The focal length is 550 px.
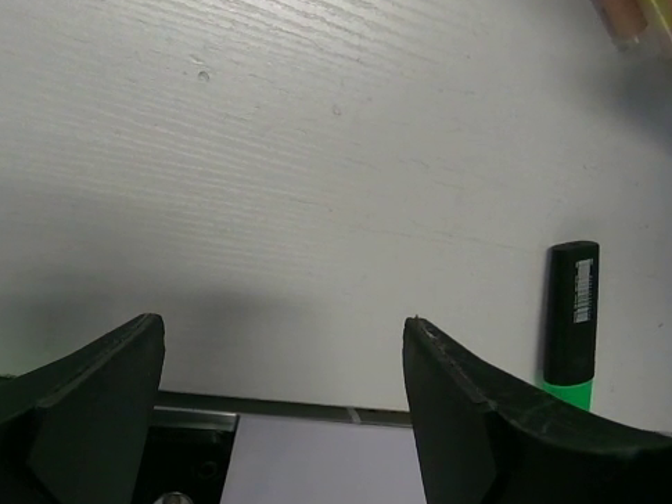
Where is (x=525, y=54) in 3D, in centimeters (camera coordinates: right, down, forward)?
(8.1, -8.5, 24.1)

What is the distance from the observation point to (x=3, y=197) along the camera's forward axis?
0.631ft

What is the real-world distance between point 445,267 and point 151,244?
0.134m

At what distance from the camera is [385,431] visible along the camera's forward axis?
0.906 feet

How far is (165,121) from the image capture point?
0.202 metres

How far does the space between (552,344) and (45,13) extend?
267 millimetres

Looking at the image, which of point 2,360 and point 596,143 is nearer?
point 2,360

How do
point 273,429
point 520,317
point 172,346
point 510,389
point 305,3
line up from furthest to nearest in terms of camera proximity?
point 520,317 > point 273,429 > point 172,346 > point 305,3 > point 510,389

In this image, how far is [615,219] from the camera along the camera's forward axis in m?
0.283

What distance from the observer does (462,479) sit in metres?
0.094

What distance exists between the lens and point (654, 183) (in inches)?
11.19

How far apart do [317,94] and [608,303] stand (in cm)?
19.6

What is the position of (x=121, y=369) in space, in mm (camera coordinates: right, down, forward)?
(-46, 25, 113)

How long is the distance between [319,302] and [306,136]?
74 mm

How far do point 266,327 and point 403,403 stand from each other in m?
0.087

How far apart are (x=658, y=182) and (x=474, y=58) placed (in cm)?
12.5

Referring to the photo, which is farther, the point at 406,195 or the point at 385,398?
the point at 385,398

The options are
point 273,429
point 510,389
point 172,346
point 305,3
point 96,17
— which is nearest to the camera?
point 510,389

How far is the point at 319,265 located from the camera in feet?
0.786

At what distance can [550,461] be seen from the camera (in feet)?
0.201

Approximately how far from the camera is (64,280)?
208 mm

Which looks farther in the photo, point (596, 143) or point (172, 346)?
point (596, 143)

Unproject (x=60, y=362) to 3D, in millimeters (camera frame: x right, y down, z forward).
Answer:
(-54, 22, 102)
